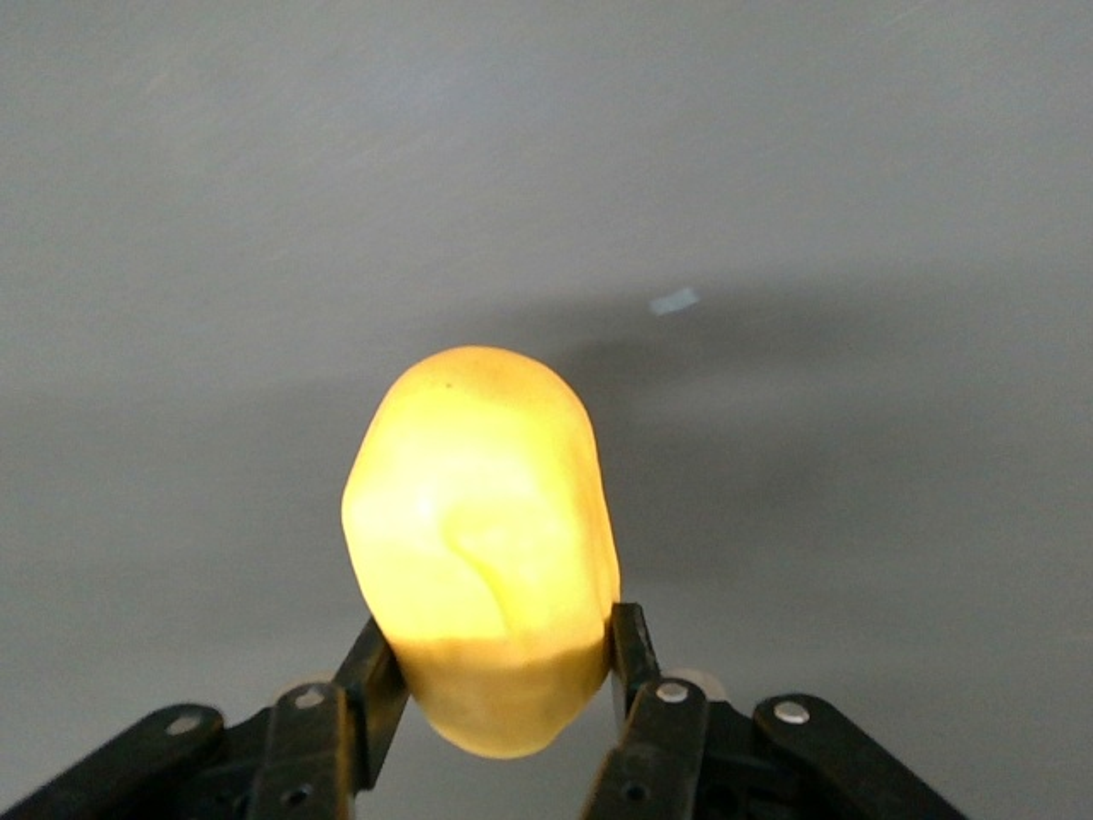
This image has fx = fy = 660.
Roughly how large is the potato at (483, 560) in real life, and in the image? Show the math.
Actual size ~ 8.8 cm
Edges: (443, 352), (520, 753)
Size in pixels = sqrt((520 - 443)**2 + (753 - 352)**2) = 408 px
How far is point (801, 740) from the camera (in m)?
0.10
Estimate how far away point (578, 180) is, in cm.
21.9
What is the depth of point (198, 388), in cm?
23.7
